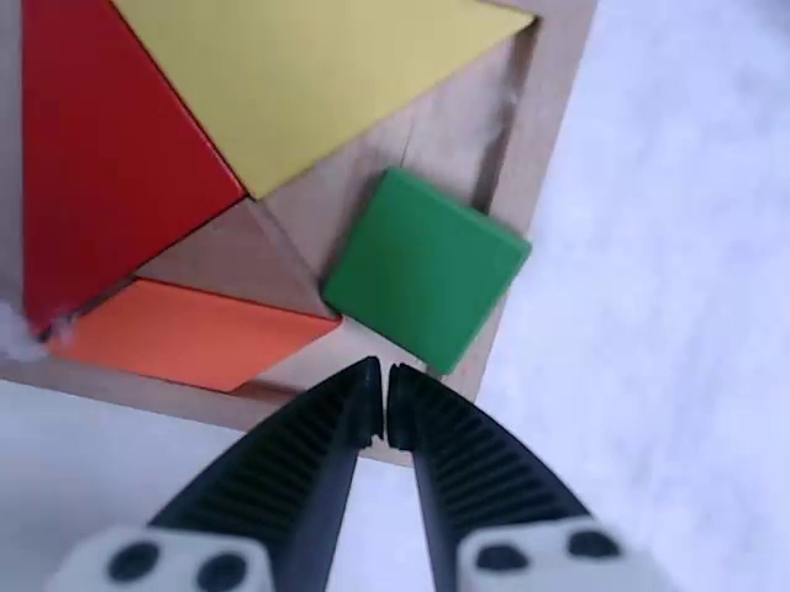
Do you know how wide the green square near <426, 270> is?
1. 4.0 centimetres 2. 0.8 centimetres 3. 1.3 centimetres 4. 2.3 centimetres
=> 1. 4.0 centimetres
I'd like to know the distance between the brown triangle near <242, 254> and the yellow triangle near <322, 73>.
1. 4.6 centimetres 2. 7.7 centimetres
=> 1. 4.6 centimetres
